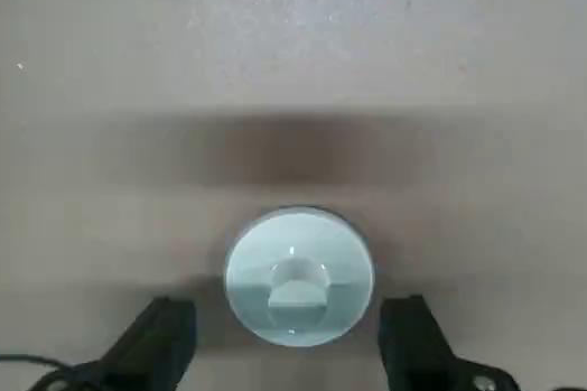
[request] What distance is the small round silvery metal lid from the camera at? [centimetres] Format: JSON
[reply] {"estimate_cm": 16.8}
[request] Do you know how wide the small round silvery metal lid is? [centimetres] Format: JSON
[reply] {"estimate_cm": 5.8}
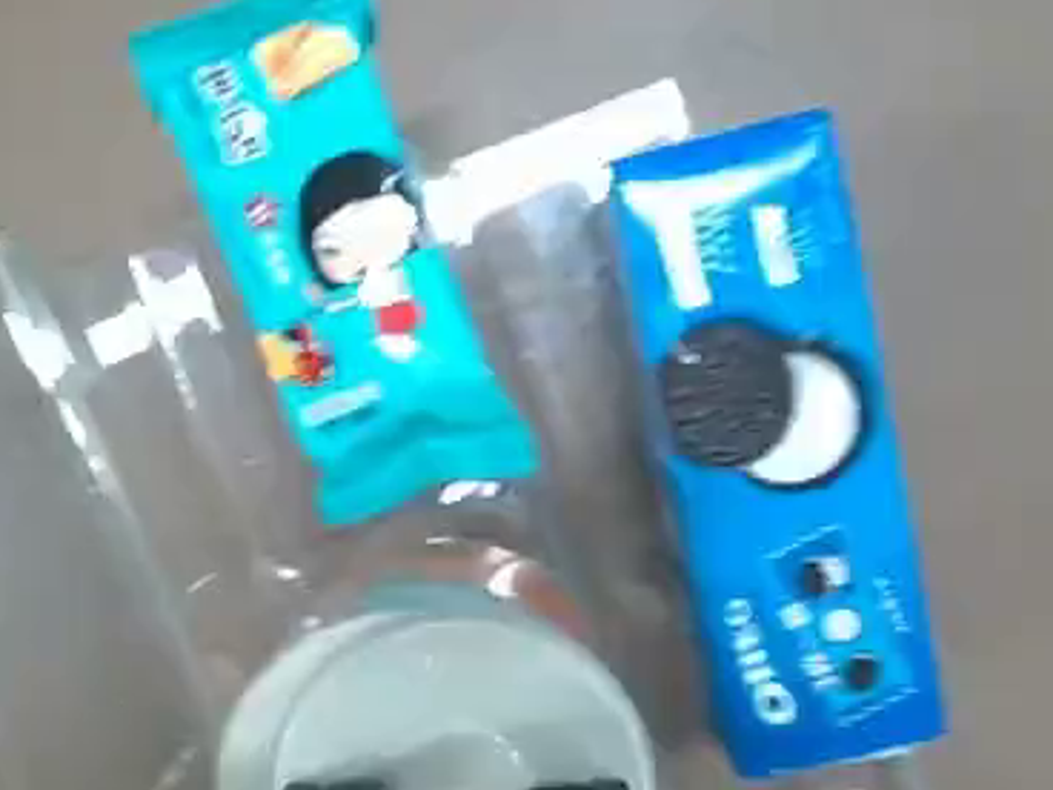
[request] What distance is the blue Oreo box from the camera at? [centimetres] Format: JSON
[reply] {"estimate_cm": 29.7}
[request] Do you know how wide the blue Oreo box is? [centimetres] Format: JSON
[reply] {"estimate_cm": 6.3}
